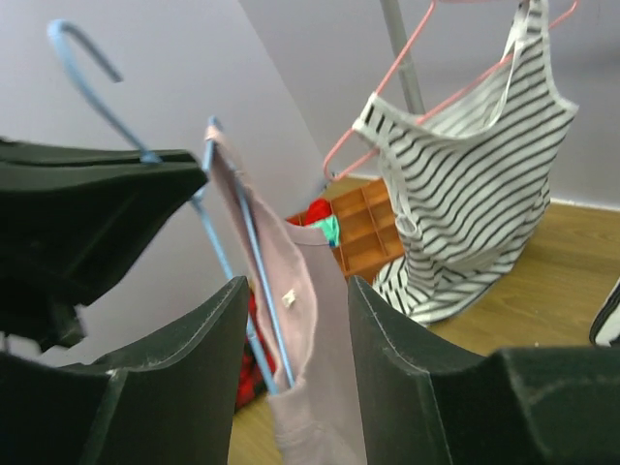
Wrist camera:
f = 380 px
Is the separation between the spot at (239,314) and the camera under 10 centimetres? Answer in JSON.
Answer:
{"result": false}
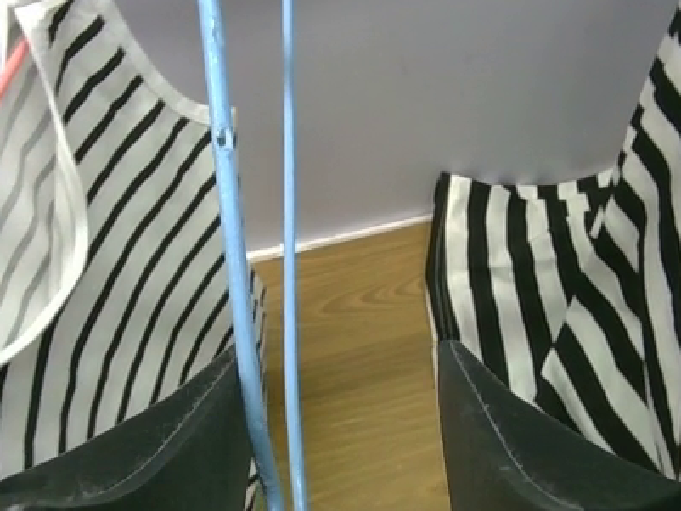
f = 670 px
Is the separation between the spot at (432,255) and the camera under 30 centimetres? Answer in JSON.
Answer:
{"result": false}
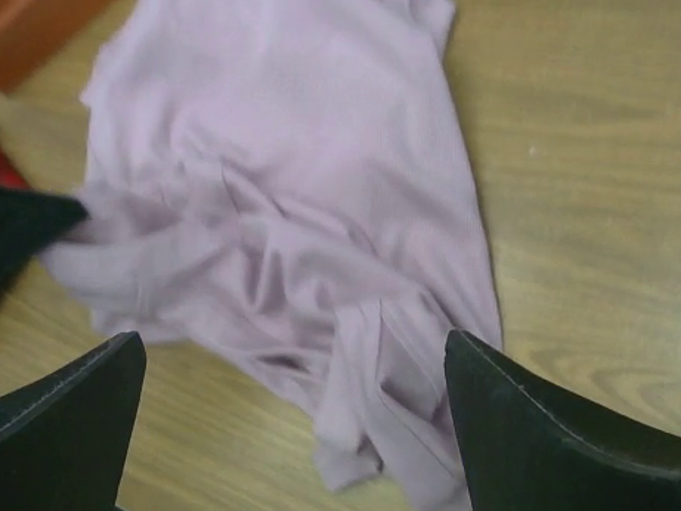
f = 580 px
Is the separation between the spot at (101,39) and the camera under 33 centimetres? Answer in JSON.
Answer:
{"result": false}
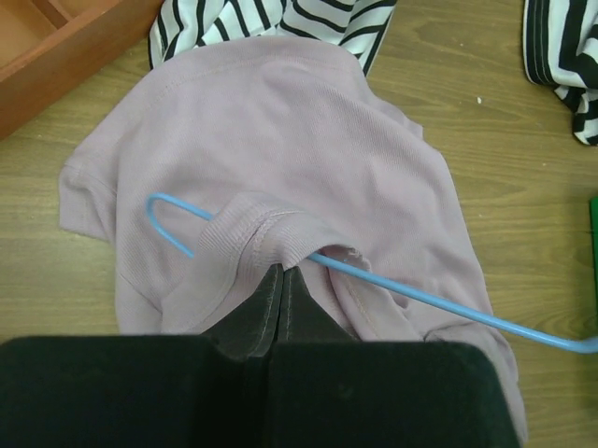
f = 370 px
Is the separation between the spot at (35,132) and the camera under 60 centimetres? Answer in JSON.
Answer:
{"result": true}
